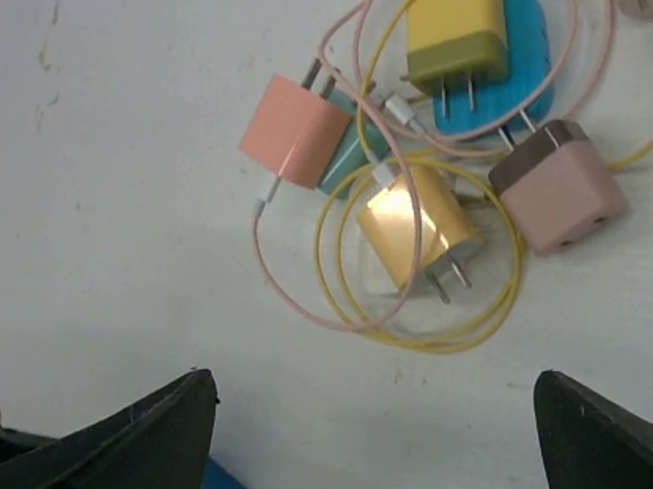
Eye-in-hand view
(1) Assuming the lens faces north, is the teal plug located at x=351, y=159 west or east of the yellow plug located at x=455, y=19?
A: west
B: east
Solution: A
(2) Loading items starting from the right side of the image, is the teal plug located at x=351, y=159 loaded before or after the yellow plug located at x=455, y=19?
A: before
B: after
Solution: B
